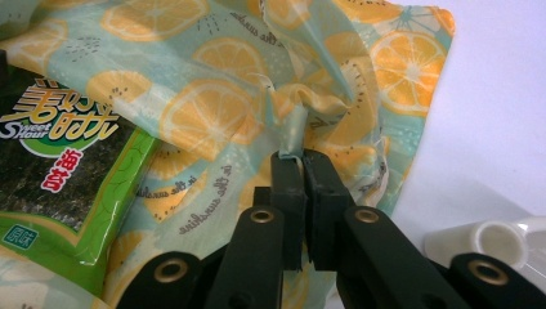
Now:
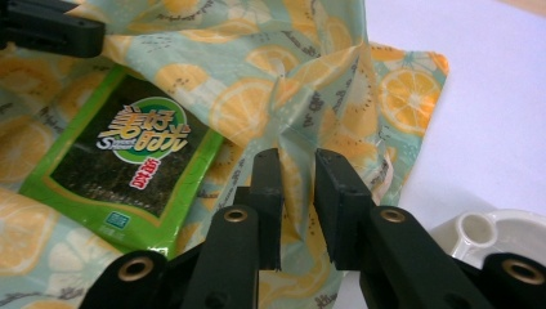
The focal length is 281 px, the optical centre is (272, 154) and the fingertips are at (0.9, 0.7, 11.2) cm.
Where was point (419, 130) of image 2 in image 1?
[420, 109]
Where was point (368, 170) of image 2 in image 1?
[362, 177]
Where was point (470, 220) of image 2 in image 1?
[491, 232]
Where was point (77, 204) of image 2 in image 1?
out of view
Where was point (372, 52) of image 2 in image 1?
[360, 10]
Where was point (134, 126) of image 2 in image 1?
[49, 107]
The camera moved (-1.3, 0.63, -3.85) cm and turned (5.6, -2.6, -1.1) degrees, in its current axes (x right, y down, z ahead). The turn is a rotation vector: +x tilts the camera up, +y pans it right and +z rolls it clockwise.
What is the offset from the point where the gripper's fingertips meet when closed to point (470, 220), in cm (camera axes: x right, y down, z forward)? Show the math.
In image 1: (491, 232)
Lens distortion: small
Without the rotation = (491, 232) rotated by (-5.6, 2.6, 1.1) degrees = (518, 271)
Shift in y = 271 - 220 = 51 px
Pixels from centre = 271 - 154 = 117 px
Depth = (focal length * move down - pixels from centre * move ahead) / shift = (281 * 0.63 - 117 * (-3.85)) / 51 = (177.03 - (-450.45)) / 51 = 627.48 / 51 = 12.3 cm
Right of the camera ≈ 8.8 cm
Down from the camera ≈ 3.0 cm
Offset = (right, down, depth) - fingertips = (8.8, 3.0, 12.3) - (0.9, 0.7, 11.2) = (7.9, 2.3, 1.1) cm
If I closed now, would that point be between the fingertips? no
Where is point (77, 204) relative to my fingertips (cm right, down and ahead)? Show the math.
In image 1: out of view, so can't triangulate
Depth by eye ≈ 15.8 cm
Right of the camera = (x - centre x) * depth / focal length = (77 - 272) * 15.8 / 281 = -11.0 cm
Down from the camera = (y - centre y) * depth / focal length = (204 - 154) * 15.8 / 281 = 2.8 cm
Offset = (right, down, depth) - fingertips = (-11.0, 2.8, 15.8) - (0.9, 0.7, 11.2) = (-11.9, 2.1, 4.6) cm
If I closed now, would that point be between the fingertips? no
